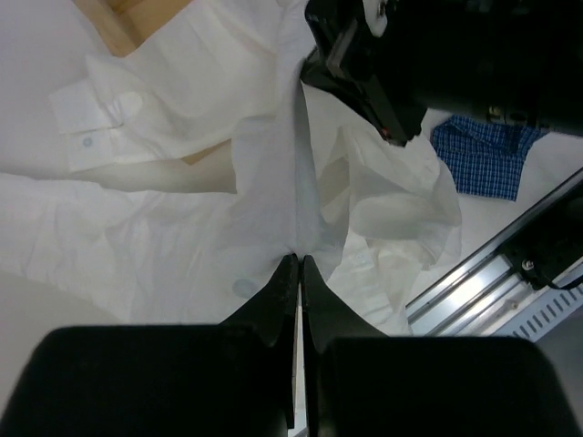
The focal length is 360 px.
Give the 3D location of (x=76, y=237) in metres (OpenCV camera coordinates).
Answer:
(-0.276, 0.023, 0.444)

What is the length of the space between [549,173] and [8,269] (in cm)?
69.7

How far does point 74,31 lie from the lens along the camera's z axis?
46.3 cm

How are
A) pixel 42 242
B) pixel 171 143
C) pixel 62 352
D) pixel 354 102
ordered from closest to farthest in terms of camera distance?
1. pixel 62 352
2. pixel 354 102
3. pixel 171 143
4. pixel 42 242

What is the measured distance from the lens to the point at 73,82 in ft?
1.503

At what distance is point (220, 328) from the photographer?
0.115 feet

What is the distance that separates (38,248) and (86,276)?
0.071m

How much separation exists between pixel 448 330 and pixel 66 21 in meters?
0.632

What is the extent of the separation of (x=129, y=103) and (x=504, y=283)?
0.499 meters

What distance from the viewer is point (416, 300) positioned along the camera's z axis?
0.439 meters

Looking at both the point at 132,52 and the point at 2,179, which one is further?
the point at 2,179

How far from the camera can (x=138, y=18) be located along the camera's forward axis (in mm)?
461

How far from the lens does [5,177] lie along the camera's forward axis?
449 mm

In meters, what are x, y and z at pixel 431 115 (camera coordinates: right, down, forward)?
(0.174, -0.134, 0.455)

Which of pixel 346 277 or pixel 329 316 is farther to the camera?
pixel 346 277

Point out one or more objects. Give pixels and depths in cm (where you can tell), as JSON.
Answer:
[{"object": "shirt", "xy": [272, 174]}, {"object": "buttoned cuff", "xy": [91, 120], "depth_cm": 45.0}, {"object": "table", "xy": [542, 177], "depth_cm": 45.0}]

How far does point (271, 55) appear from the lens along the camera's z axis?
15.98 inches

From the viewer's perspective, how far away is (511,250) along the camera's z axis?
1.432 ft
